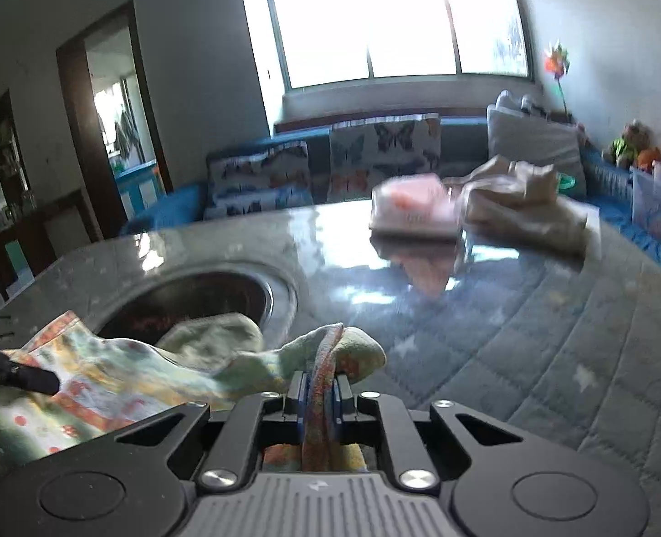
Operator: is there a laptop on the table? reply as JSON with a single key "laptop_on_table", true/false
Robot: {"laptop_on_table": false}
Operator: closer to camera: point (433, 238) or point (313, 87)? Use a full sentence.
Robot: Of point (433, 238) and point (313, 87), the one in front from the camera's view is point (433, 238).
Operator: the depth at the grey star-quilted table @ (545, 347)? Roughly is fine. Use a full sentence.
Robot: The distance between the lens and the grey star-quilted table @ (545, 347) is 0.22 m.
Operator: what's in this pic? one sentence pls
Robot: A black gripper holds a colorful patterned cloth over a shiny grey table with a round dark recess, with a blue sofa and a window behind it.
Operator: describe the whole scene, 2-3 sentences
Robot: It's an indoor living area seen from just behind a black gripper that is pinching a multicolored cloth. The glossy grey quilted-look table has a round dark recess on the left and a pink-and-white package and a beige cloth-like bundle toward the back. Behind it are a blue sofa with butterfly-patterned cushions, a bright window, some stuffed toys on the right and a wood-framed opening or mirror on the left.
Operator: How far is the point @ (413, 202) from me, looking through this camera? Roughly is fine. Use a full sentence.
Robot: In this image, the depth of the point @ (413, 202) is roughly 0.43 m.
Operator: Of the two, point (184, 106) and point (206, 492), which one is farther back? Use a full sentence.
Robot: Of point (184, 106) and point (206, 492), the one sitting further away is point (184, 106).
